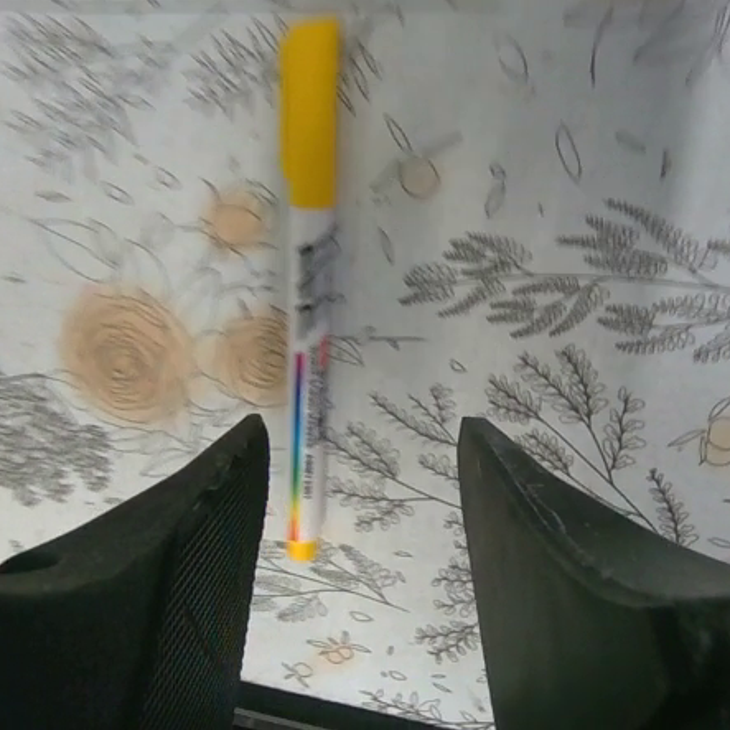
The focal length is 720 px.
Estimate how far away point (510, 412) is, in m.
0.186
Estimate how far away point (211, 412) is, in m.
0.203
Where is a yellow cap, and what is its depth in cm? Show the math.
Pixel: (312, 38)
Opposite edges: (305, 208), (311, 20)
Size in pixels = √((311 - 305)² + (208 - 20)²) = 188 px
True size ≈ 4.2 cm
Distance from the camera = focal length · true size / size in pixels = 720 · 4.2 / 188 = 16.1 cm
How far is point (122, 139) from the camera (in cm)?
18.2
